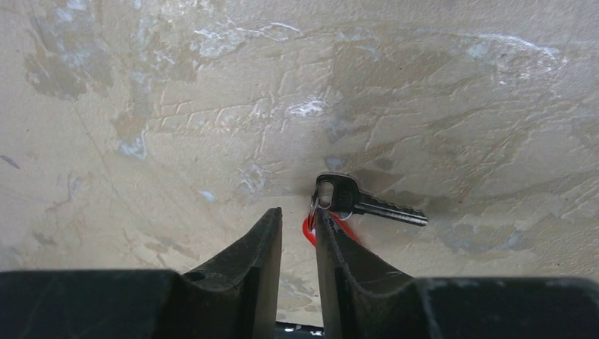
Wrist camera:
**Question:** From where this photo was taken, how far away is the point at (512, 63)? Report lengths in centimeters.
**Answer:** 10.6 cm or so.

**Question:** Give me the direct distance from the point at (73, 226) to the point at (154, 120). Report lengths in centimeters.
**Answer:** My estimate is 13.8 cm.

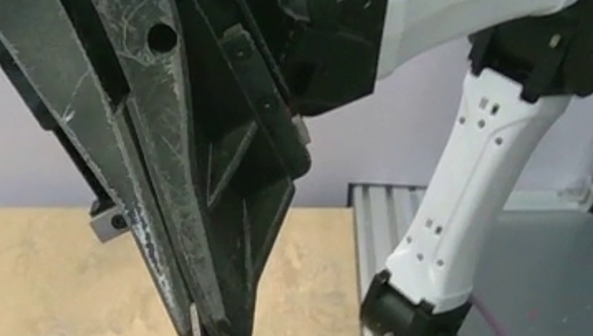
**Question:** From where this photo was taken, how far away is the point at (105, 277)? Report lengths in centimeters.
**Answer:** 83.4 cm or so.

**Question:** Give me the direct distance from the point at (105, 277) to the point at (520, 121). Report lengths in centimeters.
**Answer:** My estimate is 51.7 cm.

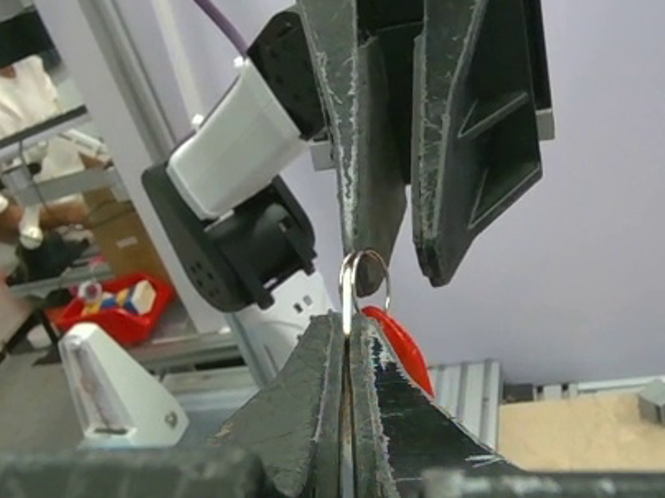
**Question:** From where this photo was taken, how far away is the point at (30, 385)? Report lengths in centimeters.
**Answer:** 284.5 cm or so.

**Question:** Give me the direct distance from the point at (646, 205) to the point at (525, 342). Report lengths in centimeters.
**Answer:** My estimate is 22.6 cm.

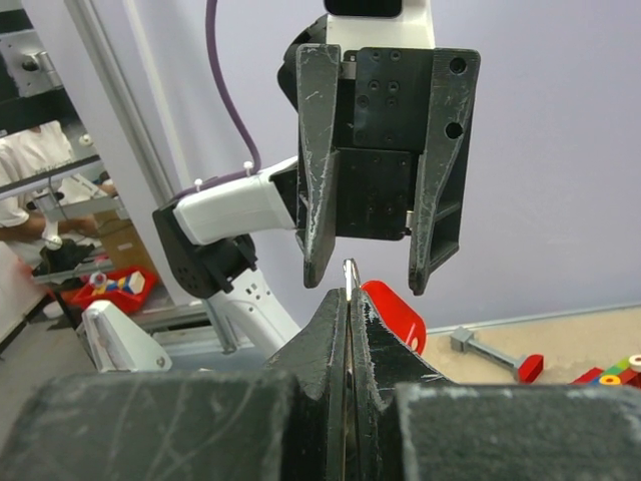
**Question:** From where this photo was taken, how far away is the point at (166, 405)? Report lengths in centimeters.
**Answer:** 3.3 cm or so.

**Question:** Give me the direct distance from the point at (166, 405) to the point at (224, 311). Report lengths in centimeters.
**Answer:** My estimate is 55.2 cm.

